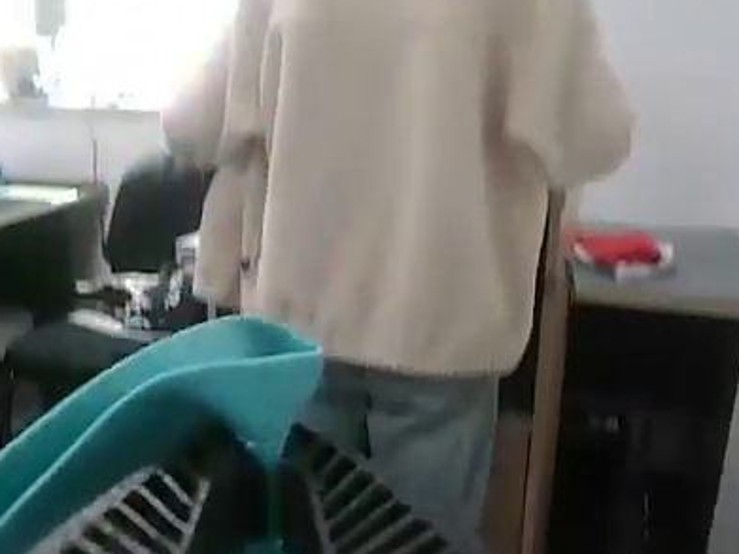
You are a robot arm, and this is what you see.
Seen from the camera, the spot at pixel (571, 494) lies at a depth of 73.5 in.
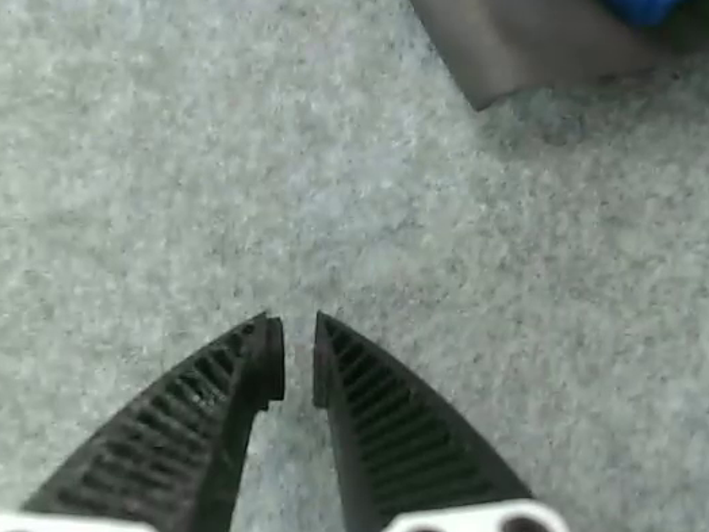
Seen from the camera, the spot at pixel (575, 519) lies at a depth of 5.5 in.
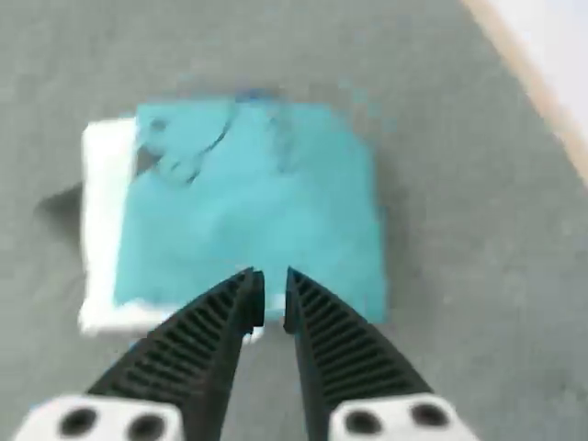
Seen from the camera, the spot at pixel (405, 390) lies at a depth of 3.3 in.
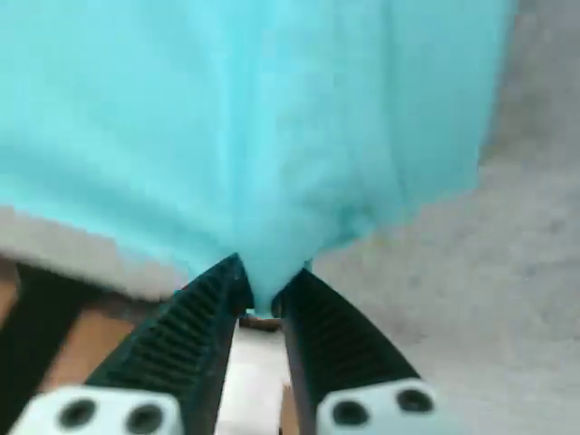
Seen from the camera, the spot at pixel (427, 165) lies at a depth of 5.5 in.
